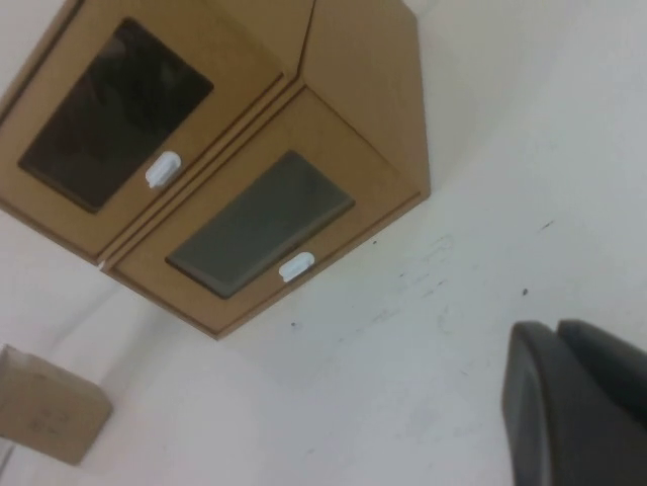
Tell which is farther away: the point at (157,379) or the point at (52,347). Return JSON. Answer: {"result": "point at (52,347)"}
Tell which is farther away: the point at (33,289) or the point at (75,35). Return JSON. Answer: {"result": "point at (33,289)"}
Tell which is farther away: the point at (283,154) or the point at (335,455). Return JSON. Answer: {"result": "point at (283,154)"}
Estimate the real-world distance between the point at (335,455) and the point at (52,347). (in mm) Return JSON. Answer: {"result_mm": 1108}
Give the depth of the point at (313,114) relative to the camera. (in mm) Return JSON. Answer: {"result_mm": 454}
